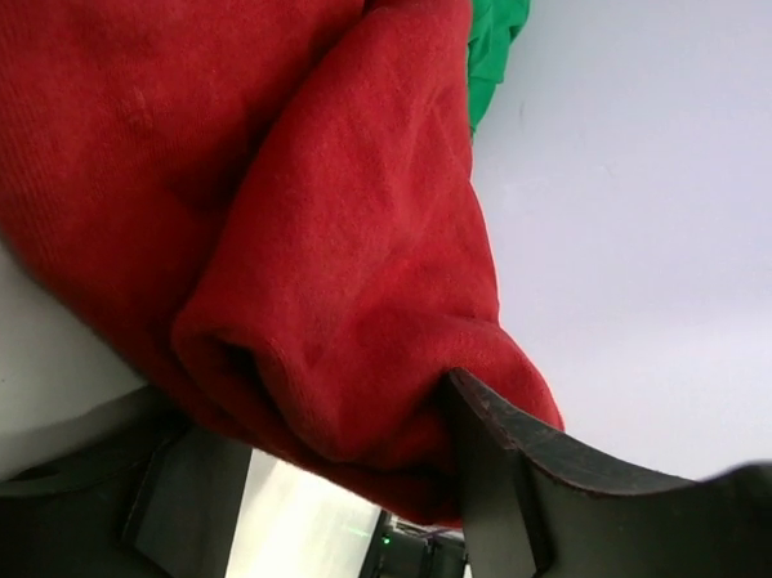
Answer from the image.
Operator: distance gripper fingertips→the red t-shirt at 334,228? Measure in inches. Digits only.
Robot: 2.3
